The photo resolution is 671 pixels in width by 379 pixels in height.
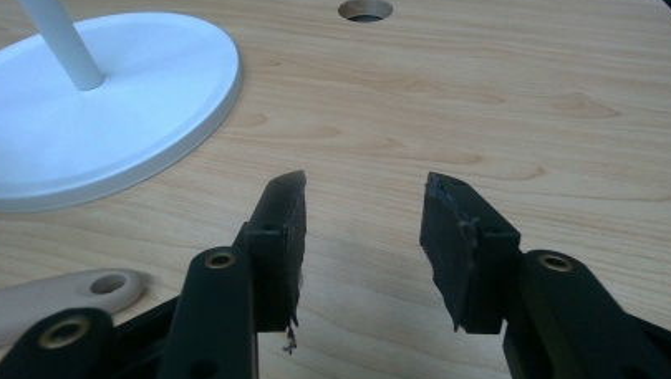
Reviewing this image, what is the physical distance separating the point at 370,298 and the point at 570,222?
0.107 metres

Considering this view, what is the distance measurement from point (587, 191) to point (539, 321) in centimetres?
16.1

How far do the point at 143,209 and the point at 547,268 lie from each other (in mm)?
187

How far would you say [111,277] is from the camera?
0.152 meters

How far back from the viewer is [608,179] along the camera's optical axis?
19.2 cm

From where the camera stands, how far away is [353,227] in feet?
0.585

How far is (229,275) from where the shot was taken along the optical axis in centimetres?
6.7

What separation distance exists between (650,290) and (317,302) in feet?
0.466

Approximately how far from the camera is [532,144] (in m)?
0.210

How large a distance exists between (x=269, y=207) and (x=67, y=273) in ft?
0.473

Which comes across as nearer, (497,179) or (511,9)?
(497,179)

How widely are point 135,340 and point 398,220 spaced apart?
0.135 meters

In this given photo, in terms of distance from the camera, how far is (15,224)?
18.6 centimetres

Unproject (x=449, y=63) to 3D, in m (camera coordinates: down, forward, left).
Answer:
(-0.092, 0.263, -0.083)

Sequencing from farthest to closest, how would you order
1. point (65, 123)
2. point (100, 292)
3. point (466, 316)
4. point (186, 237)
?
point (65, 123) > point (186, 237) > point (100, 292) > point (466, 316)

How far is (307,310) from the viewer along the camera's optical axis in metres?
0.153

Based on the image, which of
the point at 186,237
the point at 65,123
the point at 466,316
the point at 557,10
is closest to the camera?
the point at 466,316

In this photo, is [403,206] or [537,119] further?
[537,119]

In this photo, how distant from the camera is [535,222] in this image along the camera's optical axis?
0.582ft

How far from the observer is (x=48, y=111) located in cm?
23.0

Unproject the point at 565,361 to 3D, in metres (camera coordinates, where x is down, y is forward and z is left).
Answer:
(0.025, 0.053, -0.034)

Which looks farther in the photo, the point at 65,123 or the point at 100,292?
the point at 65,123

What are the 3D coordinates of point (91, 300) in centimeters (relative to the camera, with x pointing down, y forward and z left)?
(4.5, 14.3, 9.9)
